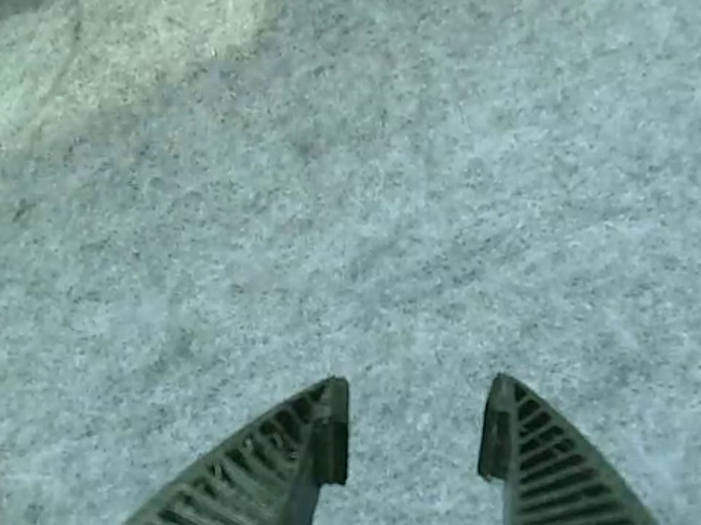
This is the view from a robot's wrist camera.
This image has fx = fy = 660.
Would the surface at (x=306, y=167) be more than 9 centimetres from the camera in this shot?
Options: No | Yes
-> Yes
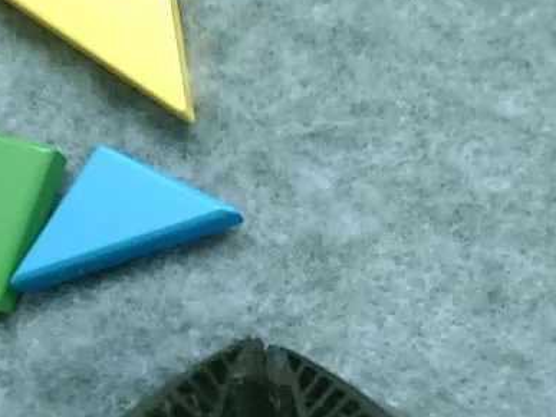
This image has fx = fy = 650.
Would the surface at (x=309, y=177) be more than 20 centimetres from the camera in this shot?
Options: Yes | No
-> No
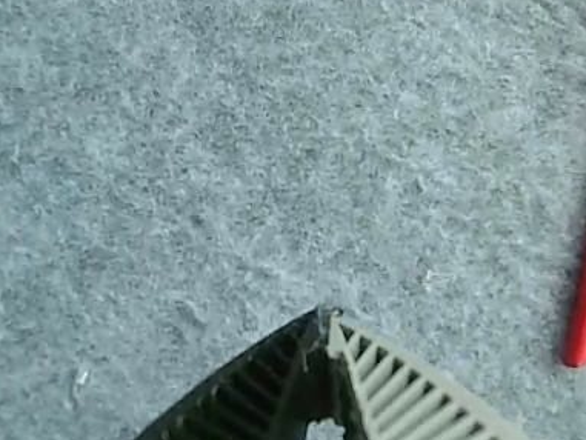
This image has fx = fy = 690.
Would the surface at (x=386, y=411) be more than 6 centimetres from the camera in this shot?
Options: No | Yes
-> Yes
